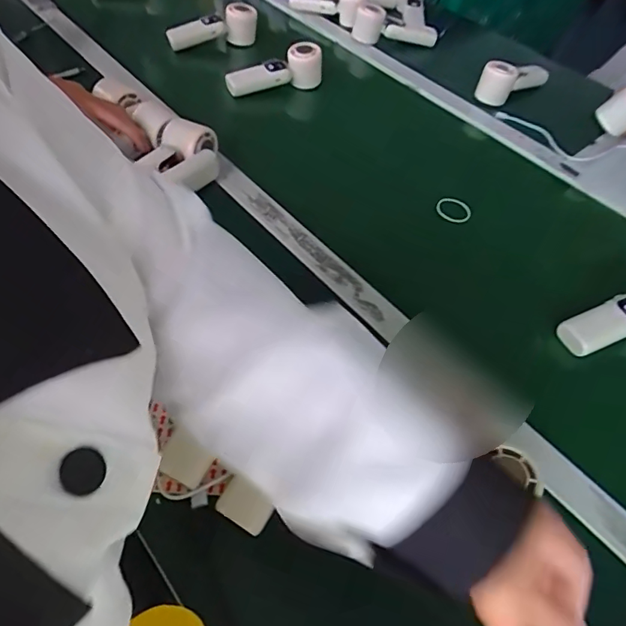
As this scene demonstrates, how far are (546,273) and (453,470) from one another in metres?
0.786

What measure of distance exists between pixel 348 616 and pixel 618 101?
806 mm

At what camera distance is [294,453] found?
0.828 ft

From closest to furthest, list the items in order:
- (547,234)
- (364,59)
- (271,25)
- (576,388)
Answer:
(576,388) → (547,234) → (364,59) → (271,25)

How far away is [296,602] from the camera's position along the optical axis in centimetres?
39.5

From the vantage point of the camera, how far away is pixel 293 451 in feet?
0.827

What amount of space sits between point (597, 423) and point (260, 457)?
0.466 meters

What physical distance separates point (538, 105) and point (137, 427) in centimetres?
97.3

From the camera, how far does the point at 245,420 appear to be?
10.03 inches

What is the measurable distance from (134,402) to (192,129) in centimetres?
53.4

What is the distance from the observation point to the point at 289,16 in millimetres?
1030

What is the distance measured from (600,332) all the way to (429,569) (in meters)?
0.397

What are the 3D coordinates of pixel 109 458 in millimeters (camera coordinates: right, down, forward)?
(-86, 61, 199)

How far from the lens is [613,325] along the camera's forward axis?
52.7 centimetres

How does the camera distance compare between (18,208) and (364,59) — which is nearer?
(18,208)

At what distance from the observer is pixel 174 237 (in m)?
0.251

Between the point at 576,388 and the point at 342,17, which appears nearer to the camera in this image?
the point at 576,388

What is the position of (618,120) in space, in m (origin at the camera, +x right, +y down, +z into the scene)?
(0.485, -0.306, 0.748)

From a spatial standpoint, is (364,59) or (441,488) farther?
(364,59)

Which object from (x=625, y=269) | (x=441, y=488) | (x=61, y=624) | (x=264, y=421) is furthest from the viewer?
(x=625, y=269)

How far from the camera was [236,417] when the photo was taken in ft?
0.840

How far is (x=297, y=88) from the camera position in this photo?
828mm

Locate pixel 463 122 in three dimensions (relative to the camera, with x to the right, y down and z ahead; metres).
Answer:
(0.265, -0.335, 0.828)
